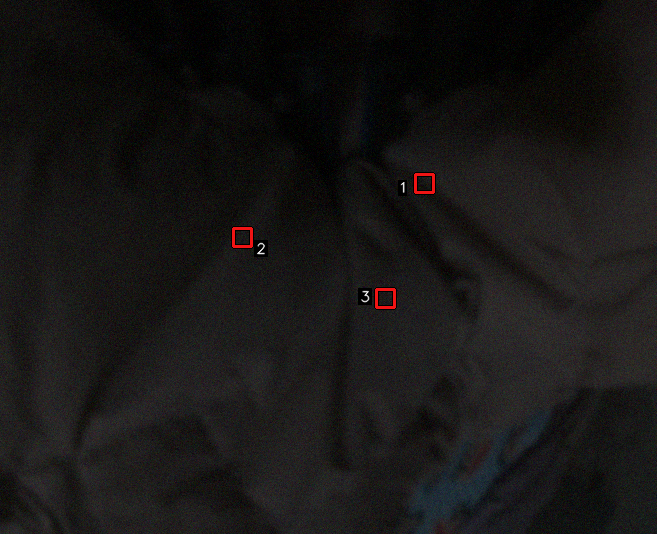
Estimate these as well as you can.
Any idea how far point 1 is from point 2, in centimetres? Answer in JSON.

{"estimate_cm": 6.7}

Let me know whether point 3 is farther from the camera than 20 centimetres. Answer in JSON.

{"estimate": false}

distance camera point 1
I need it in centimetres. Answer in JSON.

{"estimate_cm": 10.4}

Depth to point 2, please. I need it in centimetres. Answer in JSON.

{"estimate_cm": 7.6}

